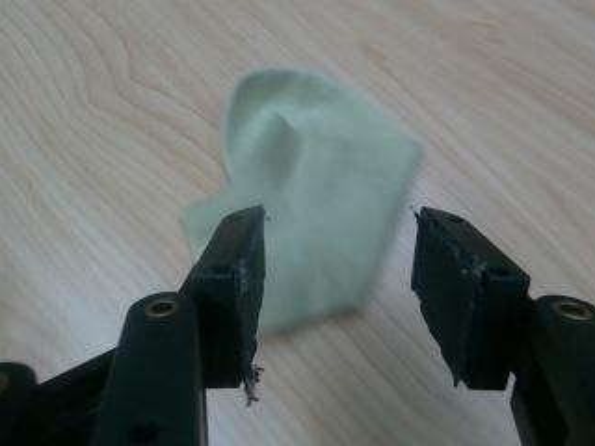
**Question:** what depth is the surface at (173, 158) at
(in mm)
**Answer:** Its depth is about 199 millimeters.

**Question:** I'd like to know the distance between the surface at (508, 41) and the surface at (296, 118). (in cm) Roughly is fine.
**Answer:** roughly 13 centimeters

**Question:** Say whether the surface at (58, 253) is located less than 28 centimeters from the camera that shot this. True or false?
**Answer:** True.

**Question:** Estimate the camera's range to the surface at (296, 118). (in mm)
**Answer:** Looks like 192 millimeters.

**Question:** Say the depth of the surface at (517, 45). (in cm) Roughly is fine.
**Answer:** It's roughly 22 centimeters from the lens.

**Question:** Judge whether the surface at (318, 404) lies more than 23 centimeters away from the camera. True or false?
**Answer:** False.

